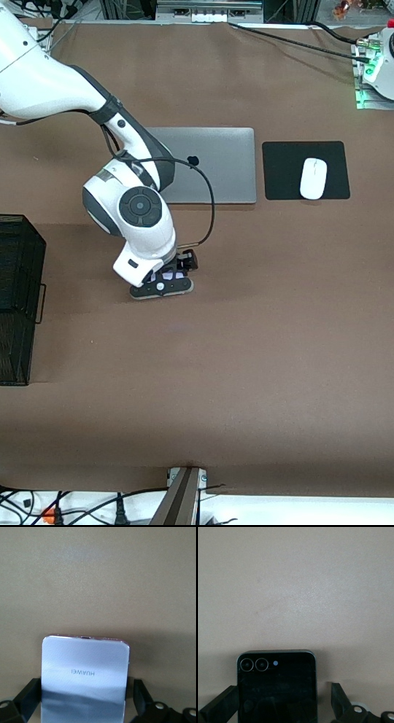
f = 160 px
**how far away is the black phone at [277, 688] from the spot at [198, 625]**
0.098 m.

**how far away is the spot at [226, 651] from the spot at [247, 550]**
0.102 m.

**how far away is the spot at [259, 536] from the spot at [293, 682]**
0.145 m.

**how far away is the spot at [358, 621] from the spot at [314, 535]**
0.097 m.

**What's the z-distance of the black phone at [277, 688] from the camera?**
0.138 m.

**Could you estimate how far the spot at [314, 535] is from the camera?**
0.158 m.

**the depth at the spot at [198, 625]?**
0.154 m.

